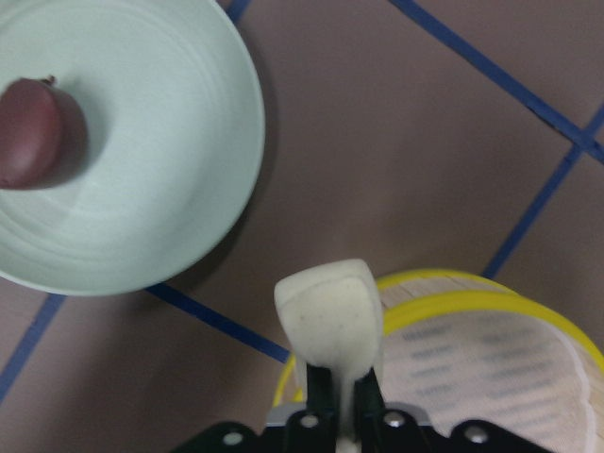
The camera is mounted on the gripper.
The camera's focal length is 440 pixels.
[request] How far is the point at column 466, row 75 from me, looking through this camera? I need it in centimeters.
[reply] about 28.7 centimeters
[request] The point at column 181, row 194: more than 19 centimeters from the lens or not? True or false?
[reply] true
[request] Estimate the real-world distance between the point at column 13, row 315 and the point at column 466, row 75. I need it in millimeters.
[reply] about 331 millimeters
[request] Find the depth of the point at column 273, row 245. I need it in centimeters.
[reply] about 28.9 centimeters
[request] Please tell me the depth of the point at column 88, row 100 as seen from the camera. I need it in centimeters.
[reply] about 26.1 centimeters
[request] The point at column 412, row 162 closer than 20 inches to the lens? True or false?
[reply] true
